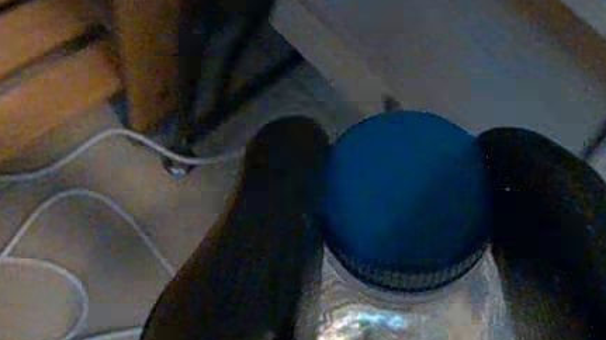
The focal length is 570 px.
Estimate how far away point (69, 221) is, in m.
0.660
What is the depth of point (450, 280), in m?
0.084
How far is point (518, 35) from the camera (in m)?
0.498
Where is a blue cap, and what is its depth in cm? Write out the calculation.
Pixel: (404, 193)
Opposite edges: (406, 111), (406, 291)
Apparent size = 291 - 111 = 180 px
Real size: about 2.8 cm
Depth = focal length * real size / apparent size = 570 * 2.8 / 180 = 8.9 cm
